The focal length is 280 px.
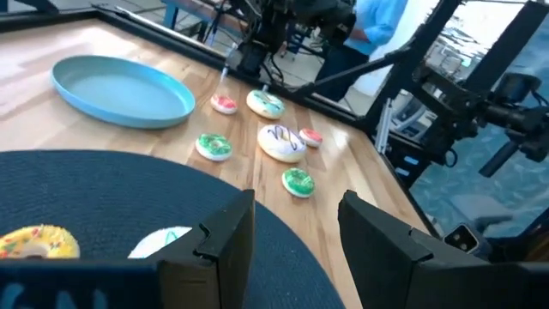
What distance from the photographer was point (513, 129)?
0.69 m

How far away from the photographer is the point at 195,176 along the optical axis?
1.092 ft

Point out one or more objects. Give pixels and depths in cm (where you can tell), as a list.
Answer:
- pale-green donut [265, 104]: 57.2 cm
- white donut [159, 243]

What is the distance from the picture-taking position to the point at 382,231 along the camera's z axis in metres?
0.07

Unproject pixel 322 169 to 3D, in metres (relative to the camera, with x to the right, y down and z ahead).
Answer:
(0.083, 0.022, 0.494)

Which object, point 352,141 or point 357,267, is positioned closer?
point 357,267

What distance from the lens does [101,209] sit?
0.25 m

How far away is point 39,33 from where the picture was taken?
462 mm

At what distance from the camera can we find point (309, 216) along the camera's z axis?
366 mm

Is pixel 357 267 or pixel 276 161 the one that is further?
pixel 276 161

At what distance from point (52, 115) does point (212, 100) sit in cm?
24.2

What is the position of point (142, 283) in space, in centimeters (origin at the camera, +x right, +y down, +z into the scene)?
(-1.6, 1.6, 3.4)

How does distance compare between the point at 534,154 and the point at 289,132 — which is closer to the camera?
the point at 289,132

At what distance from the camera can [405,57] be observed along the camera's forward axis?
700 millimetres

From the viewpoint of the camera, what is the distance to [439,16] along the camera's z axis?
0.65 metres

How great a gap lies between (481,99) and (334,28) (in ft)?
1.79

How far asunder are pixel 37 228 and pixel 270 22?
1.927ft

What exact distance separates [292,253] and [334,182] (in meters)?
0.20
